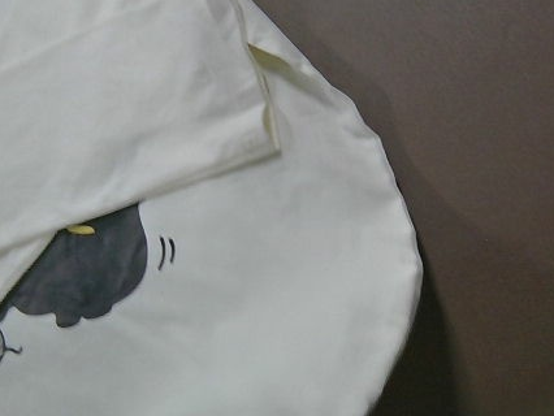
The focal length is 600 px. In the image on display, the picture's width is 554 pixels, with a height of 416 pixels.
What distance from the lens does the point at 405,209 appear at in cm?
32.0

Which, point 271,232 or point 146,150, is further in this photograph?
point 146,150

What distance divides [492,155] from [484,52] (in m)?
0.055

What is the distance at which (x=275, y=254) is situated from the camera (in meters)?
0.350

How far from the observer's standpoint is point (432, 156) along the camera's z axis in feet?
1.065

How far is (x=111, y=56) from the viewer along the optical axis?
1.363 ft

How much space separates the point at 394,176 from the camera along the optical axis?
33.0 centimetres

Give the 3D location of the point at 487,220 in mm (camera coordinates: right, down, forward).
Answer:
(110, 6, 311)

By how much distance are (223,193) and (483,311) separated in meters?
0.166

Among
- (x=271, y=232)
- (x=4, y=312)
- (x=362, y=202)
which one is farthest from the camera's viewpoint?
(x=4, y=312)

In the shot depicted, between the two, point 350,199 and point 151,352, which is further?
point 151,352

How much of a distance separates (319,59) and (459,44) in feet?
0.260

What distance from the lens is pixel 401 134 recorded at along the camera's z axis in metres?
0.332

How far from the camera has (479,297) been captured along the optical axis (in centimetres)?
31.0

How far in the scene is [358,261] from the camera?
31.6cm

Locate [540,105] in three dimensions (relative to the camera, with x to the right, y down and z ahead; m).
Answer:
(0.135, -0.052, 0.306)

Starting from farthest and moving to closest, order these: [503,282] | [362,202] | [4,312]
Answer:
[4,312], [362,202], [503,282]

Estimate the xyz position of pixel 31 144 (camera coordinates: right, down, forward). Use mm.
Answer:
(-175, -45, 436)

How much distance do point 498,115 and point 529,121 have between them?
0.016 m

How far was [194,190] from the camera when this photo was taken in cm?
38.1

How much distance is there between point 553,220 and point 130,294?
0.838 feet

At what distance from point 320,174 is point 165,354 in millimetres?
145

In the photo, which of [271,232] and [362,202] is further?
[271,232]
